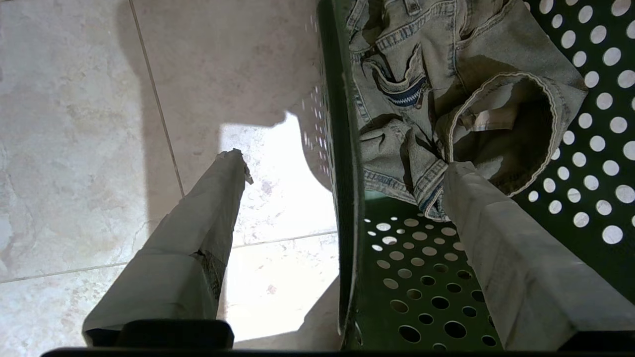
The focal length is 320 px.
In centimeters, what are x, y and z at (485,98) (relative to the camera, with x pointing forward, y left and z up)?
(32.0, -16.9, 8.4)

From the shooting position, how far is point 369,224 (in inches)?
16.14

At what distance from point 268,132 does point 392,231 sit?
0.206 metres

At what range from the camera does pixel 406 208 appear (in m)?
0.427

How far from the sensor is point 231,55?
0.404 m

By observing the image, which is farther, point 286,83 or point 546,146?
point 286,83

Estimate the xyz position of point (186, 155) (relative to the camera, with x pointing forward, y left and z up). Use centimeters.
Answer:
(43.3, 17.5, 3.6)

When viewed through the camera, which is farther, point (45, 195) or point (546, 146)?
point (45, 195)

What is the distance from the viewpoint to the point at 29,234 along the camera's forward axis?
0.436 metres

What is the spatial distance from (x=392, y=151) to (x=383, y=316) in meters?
0.186

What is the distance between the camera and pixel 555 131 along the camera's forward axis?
0.262 m

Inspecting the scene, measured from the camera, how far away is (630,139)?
24.9 cm

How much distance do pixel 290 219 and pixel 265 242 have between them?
2.20 inches

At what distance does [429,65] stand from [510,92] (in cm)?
8.3

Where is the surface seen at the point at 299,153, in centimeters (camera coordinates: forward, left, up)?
(43.7, 2.3, 3.8)

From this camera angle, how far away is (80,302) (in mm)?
474

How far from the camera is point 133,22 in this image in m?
0.383

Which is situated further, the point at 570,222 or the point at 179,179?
the point at 179,179

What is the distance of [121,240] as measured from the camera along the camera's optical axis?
457 mm

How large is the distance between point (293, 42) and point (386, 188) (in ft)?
0.699

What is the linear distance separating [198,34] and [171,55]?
1.66 inches
